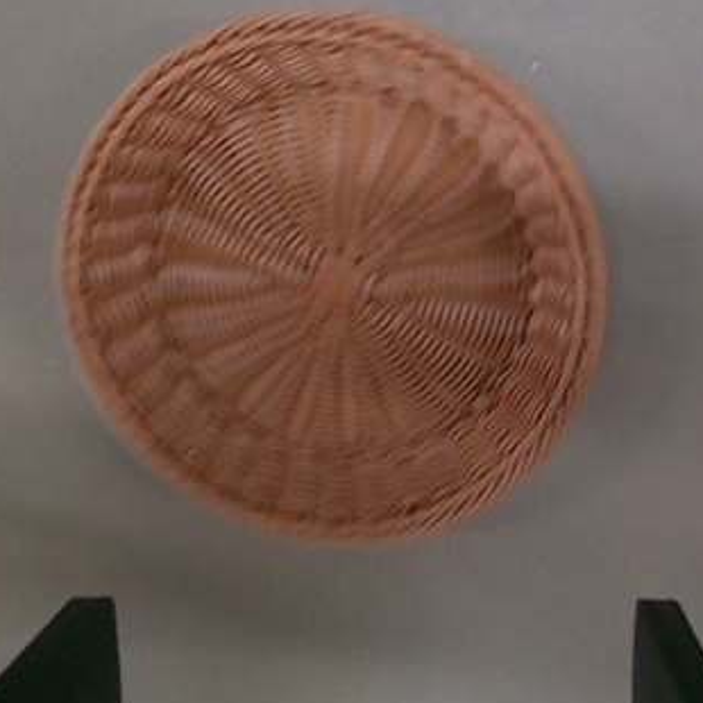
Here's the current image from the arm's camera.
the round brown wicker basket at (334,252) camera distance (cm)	51
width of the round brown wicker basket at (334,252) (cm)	29
